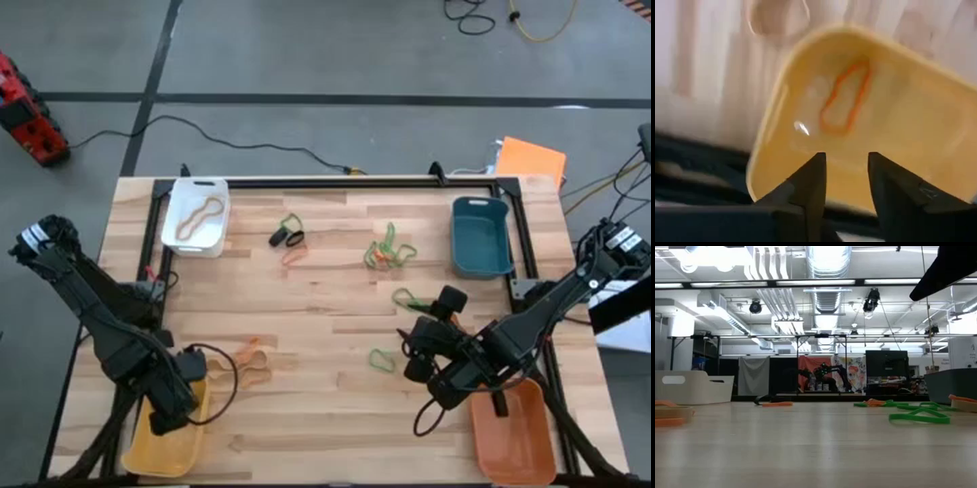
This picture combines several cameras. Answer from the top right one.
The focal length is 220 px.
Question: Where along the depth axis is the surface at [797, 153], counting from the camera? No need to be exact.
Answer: 23 cm.

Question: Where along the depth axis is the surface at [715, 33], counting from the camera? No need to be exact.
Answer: 19 cm.

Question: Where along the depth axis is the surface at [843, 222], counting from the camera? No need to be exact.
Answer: 25 cm.

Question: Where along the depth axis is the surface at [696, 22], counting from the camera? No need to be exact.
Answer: 18 cm.

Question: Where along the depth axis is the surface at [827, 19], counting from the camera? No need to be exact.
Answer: 18 cm.

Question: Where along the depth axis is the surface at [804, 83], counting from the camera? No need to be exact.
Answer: 20 cm.

